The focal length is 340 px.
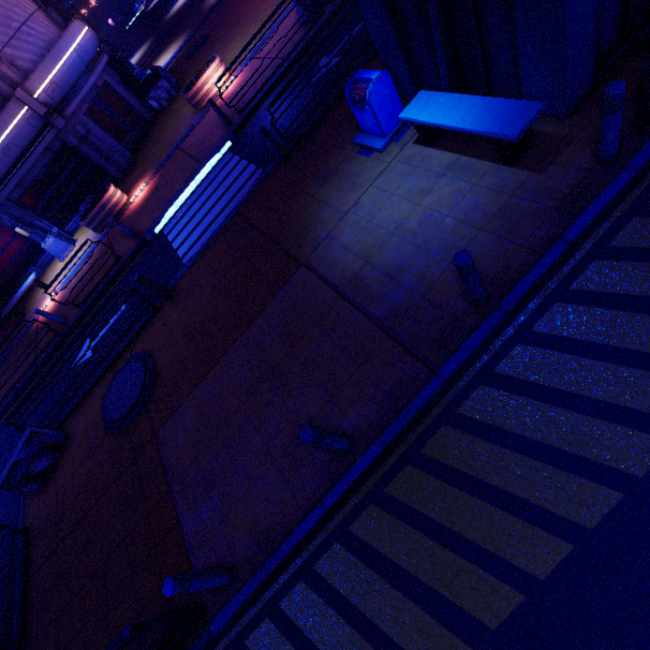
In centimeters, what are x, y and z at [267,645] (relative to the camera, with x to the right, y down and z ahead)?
(-78, 439, 470)

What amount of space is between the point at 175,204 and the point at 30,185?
9664 mm

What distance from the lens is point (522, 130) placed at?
4.87 metres

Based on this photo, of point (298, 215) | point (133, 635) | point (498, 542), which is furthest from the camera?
point (298, 215)

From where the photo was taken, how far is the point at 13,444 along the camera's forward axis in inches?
469

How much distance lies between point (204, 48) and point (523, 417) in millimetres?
25589

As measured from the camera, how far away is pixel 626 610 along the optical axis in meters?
3.13

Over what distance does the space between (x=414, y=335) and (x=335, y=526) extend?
300 cm

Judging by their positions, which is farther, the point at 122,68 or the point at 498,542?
the point at 122,68

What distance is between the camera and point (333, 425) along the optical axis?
5.36 meters

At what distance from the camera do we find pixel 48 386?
12.4 m

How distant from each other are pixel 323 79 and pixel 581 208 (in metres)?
9.46

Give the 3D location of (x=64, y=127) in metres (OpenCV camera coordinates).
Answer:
(-11.92, -9.08, 15.94)

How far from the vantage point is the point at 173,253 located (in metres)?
11.5

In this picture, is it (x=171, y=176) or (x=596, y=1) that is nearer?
(x=596, y=1)

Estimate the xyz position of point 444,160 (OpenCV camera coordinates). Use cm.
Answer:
(225, -309, 642)

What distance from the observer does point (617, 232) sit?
4.50 meters

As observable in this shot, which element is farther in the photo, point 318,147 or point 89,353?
point 89,353

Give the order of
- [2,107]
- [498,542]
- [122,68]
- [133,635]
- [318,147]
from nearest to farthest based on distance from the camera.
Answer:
[498,542], [133,635], [318,147], [2,107], [122,68]

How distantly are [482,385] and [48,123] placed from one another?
20.4 meters

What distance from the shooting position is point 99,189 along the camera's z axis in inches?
710

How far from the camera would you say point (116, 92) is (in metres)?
18.1

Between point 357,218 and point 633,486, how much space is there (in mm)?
5806
